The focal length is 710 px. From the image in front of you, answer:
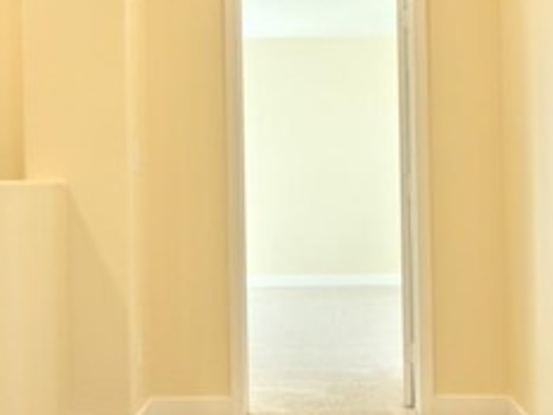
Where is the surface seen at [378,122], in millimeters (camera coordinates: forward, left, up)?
(7317, -1074, 896)

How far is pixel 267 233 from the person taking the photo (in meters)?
7.46

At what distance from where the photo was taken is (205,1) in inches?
128

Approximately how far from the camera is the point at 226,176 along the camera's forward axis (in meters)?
3.25

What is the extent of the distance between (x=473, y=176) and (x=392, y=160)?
13.7 feet

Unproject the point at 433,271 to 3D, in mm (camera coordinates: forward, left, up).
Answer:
(3193, -714, -286)

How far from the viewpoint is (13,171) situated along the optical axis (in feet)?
10.9

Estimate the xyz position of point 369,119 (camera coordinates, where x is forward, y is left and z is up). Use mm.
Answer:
(7316, -975, 921)

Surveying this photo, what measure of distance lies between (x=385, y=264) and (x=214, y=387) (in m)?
4.36

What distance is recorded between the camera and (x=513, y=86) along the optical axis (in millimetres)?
2959

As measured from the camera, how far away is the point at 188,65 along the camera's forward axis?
10.7ft

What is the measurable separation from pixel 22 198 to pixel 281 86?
497 cm

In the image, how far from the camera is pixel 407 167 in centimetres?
325

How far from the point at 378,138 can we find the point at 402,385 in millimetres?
3984

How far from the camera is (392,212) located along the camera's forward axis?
7352 millimetres

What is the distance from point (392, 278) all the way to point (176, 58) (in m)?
4.69

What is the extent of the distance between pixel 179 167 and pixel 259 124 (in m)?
4.15

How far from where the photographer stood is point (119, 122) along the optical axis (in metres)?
2.96
